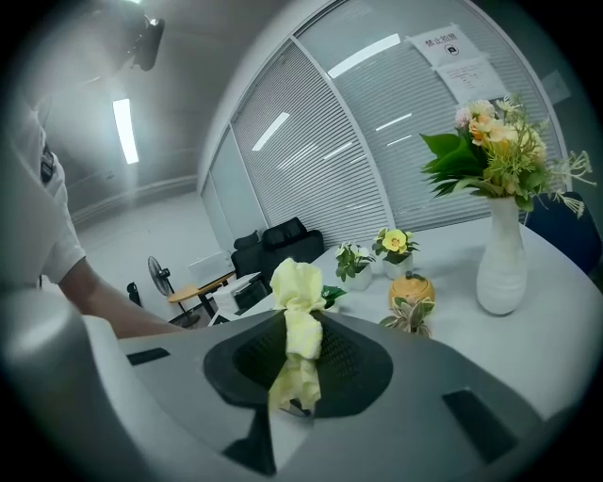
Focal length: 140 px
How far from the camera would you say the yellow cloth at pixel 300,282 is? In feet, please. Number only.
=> 0.4
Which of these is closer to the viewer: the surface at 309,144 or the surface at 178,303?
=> surface at 309,144
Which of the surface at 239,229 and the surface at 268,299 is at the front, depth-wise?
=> surface at 268,299
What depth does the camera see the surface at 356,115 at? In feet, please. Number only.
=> 2.0
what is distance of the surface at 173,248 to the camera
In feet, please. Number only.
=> 8.2
